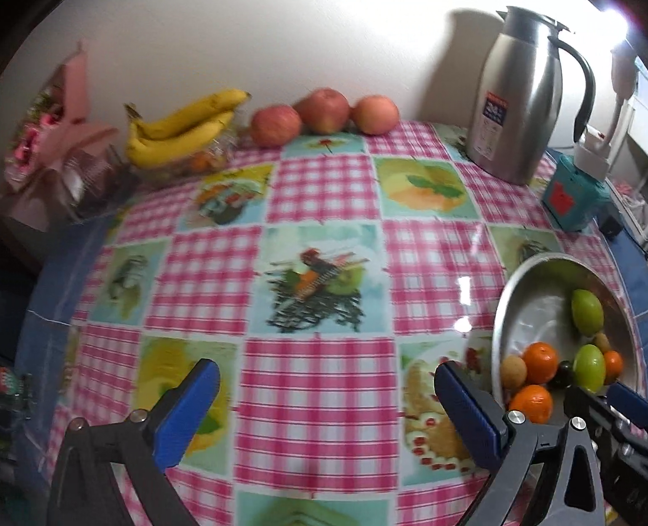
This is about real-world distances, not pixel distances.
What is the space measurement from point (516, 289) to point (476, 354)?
0.221ft

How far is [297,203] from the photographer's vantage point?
289 millimetres

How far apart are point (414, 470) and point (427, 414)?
45mm

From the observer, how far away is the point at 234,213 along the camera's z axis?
29.1 cm

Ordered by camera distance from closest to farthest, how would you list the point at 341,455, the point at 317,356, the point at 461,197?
the point at 341,455
the point at 317,356
the point at 461,197

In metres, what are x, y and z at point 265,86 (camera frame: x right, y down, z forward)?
(-0.099, -0.303, 0.358)

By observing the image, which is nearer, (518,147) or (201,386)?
(201,386)

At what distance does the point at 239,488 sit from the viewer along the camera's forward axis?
13.3 centimetres

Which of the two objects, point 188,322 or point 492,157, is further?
point 492,157

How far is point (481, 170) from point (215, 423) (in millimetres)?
444

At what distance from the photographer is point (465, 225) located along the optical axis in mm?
253

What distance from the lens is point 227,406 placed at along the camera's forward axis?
0.17 m

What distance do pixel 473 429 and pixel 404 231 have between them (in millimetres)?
213

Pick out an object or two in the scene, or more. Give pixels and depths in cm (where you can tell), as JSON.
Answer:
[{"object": "pink gingham cloth", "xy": [320, 388], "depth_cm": 17.9}, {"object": "plain pale wall", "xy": [278, 39]}]

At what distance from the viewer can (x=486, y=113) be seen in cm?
25.6

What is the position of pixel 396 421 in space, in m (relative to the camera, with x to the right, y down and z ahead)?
(0.054, 0.115, 0.159)

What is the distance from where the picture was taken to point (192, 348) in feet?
0.67

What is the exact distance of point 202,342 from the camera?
207 mm
